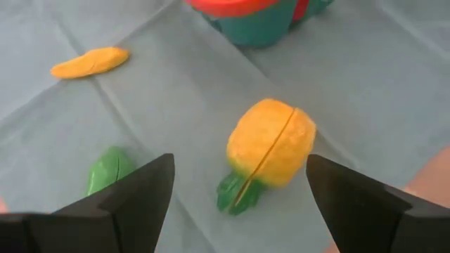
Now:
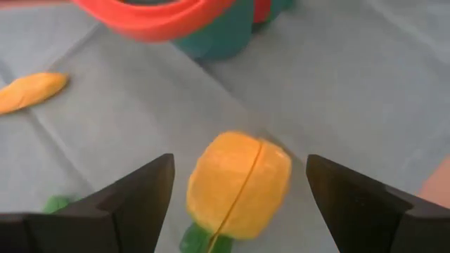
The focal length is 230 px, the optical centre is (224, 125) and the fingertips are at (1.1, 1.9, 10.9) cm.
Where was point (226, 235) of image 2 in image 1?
[259, 178]
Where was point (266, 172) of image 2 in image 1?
[296, 130]
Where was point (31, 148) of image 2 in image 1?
[93, 108]
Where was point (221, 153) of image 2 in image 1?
[260, 114]
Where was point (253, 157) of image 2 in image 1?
[286, 118]
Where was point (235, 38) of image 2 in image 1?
[276, 29]
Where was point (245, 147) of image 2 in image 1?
[281, 110]
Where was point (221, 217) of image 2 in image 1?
[257, 160]
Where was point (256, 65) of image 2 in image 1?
[289, 56]
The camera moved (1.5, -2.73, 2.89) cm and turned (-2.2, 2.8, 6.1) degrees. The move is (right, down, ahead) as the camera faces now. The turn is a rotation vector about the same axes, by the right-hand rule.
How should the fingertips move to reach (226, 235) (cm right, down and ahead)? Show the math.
In image 1: (259, 178)
Lens distortion: small
With the camera's turn undone = (259, 178) rotated by (2.2, -2.8, -6.1) degrees = (252, 165)
Shift in y = 165 - 235 = -70 px
Pixels from centre = 165 - 125 = 40 px
Depth = (focal length × move down - pixels from centre × move ahead) / shift = (230 × (-2.73) - 40 × 2.89) / (-70) = (-627.9 - 115.6) / (-70) = -743.5 / (-70) = 10.6 cm
Right of the camera = (x - centre x) × depth / focal length = (226 - 224) × 10.6 / 230 = 0.1 cm
Down from the camera = (y - centre y) × depth / focal length = (235 - 125) × 10.6 / 230 = 5.1 cm
From the fingertips = (right, down, depth) - fingertips = (0.1, 5.1, 10.6) - (1.1, 1.9, 10.9) = (-1.0, 3.2, -0.3) cm
Between the fingers? no
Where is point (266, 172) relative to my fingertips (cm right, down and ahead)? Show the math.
In image 1: (296, 130)
Lens distortion: small
With the camera's turn undone = (296, 130) rotated by (2.2, -2.8, -6.1) degrees = (284, 114)
Shift in y = 114 - 172 = -58 px
Pixels from centre = 114 - 125 = -11 px
Depth = (focal length × move down - pixels from centre × move ahead) / shift = (230 × (-2.73) - (-11) × 2.89) / (-58) = (-627.9 - (-31.79)) / (-58) = -596.11 / (-58) = 10.3 cm
Right of the camera = (x - centre x) × depth / focal length = (266 - 224) × 10.3 / 230 = 1.9 cm
Down from the camera = (y - centre y) × depth / focal length = (172 - 125) × 10.3 / 230 = 2.1 cm
From the fingertips = (right, down, depth) - fingertips = (1.9, 2.1, 10.3) - (1.1, 1.9, 10.9) = (0.8, 0.2, -0.6) cm
Between the fingers? yes
